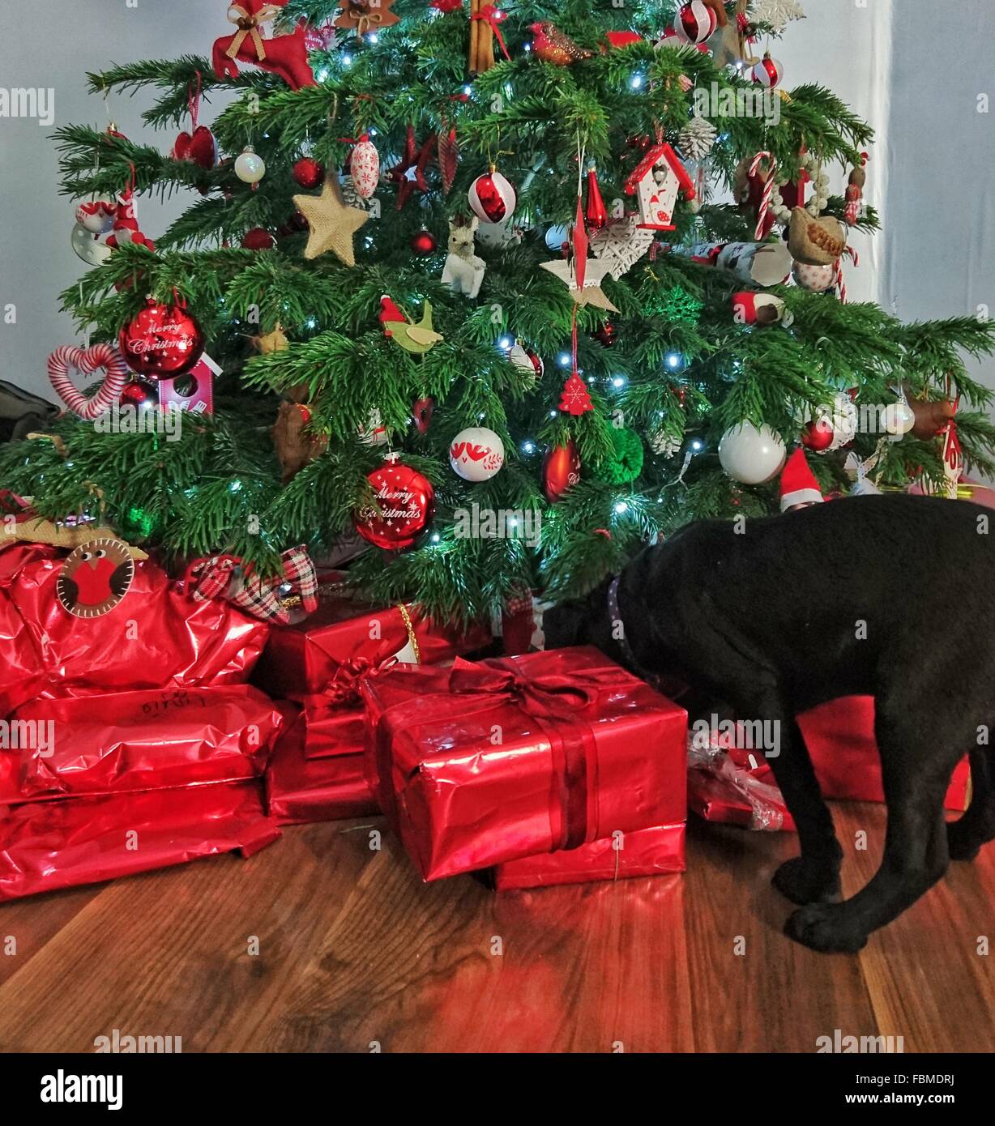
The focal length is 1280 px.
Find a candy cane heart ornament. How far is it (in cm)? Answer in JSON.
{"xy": [88, 368], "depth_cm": 156.0}
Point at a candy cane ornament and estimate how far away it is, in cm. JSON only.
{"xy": [766, 189], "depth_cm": 150.7}
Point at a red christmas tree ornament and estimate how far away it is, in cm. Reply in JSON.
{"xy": [395, 507], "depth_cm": 134.6}
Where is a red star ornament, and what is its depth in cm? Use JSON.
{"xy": [412, 167], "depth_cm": 149.9}
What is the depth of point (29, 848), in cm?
121.8
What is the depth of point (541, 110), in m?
1.292
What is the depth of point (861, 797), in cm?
132.6
